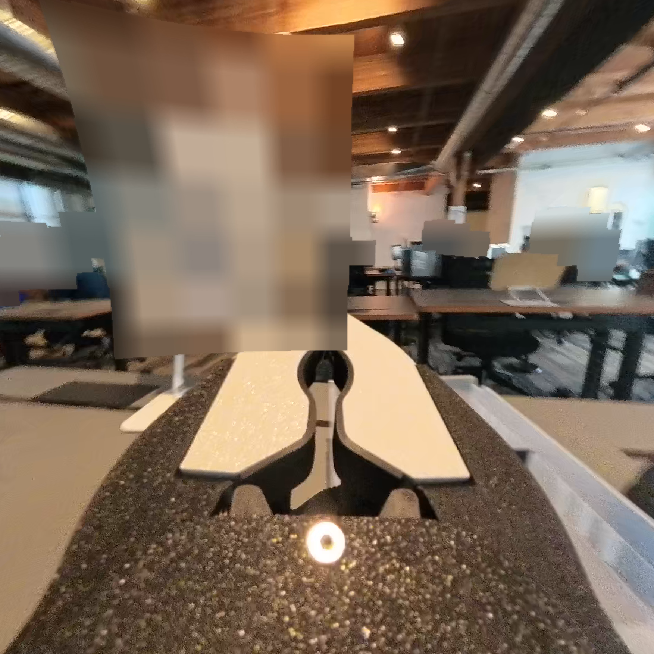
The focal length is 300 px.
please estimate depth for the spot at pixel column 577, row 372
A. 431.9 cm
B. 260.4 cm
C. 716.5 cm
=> B. 260.4 cm
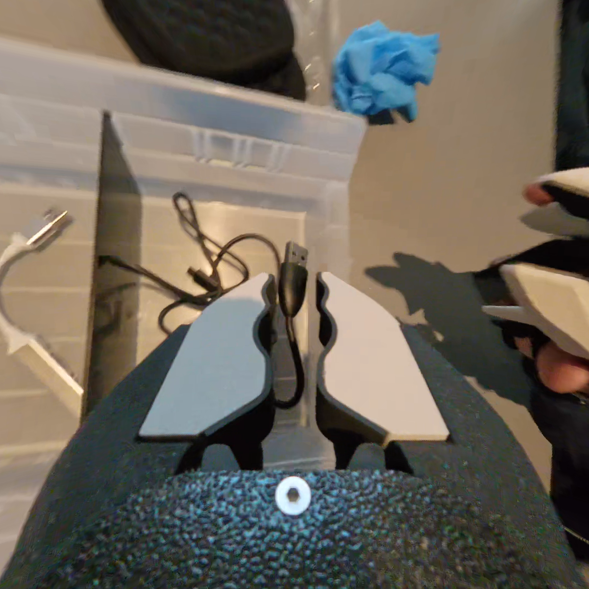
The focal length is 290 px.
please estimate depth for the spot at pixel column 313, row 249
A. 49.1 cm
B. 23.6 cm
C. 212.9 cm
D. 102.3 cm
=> B. 23.6 cm
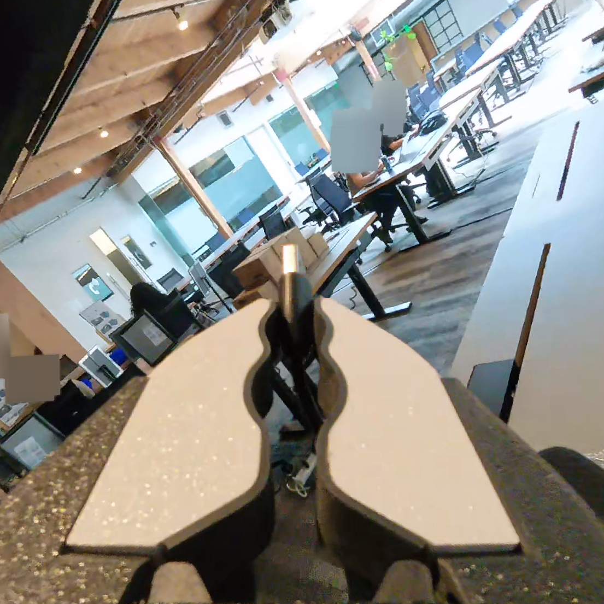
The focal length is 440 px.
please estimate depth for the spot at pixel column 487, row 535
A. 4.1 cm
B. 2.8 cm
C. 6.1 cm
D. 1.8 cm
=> C. 6.1 cm
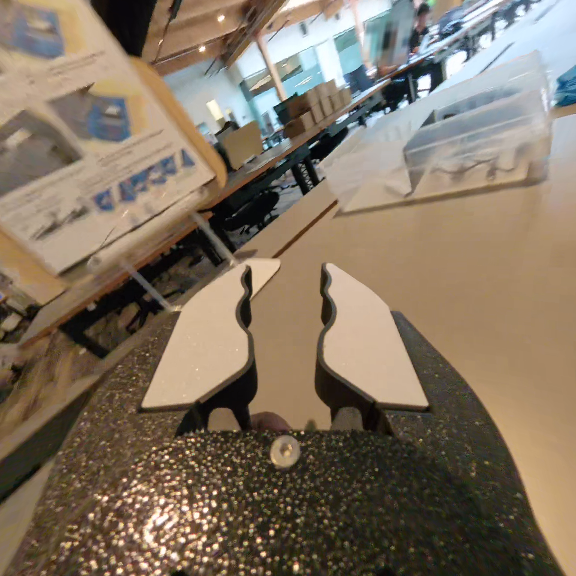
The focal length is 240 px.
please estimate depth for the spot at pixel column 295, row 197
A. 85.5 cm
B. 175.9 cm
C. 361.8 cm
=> C. 361.8 cm
